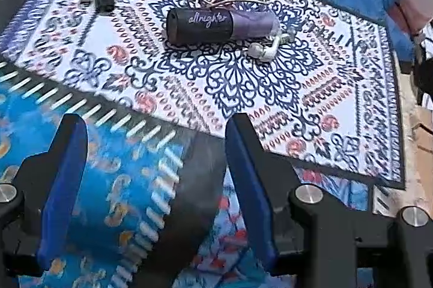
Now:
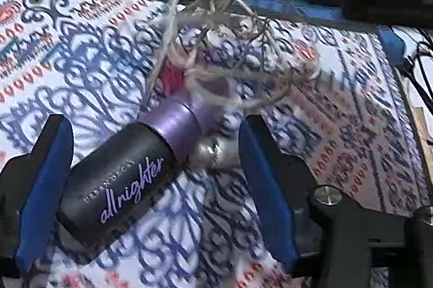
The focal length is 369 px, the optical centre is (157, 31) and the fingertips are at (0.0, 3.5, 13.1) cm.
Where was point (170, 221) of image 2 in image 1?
[226, 68]
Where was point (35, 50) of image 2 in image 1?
out of view
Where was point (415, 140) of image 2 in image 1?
[395, 95]
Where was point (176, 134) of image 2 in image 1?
[239, 20]
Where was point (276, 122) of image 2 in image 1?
[296, 46]
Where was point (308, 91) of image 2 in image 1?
[322, 39]
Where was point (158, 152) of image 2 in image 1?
[228, 20]
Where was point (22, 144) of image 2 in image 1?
[160, 16]
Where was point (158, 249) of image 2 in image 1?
[217, 79]
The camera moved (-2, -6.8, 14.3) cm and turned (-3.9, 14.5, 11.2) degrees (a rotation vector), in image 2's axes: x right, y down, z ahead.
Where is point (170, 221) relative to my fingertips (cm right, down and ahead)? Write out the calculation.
Match in image 1: (226, 68)
Lens distortion: too large to triangulate
Depth by eye ≈ 12.8 cm
Right of the camera ≈ 0.5 cm
Down from the camera ≈ 7.3 cm
Offset = (right, down, depth) - fingertips = (0.5, 7.3, 12.8) - (0.0, 3.5, 13.1) = (0.5, 3.8, -0.3) cm
Is that point where the fingertips would close? no
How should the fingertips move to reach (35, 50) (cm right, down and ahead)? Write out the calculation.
Match in image 1: out of view, so can't triangulate
Depth by eye ≈ 15.8 cm
Right of the camera ≈ -5.5 cm
Down from the camera ≈ 0.8 cm
Offset = (right, down, depth) - fingertips = (-5.5, 0.8, 15.8) - (0.0, 3.5, 13.1) = (-5.5, -2.7, 2.7) cm
Is that point where the fingertips would close? no
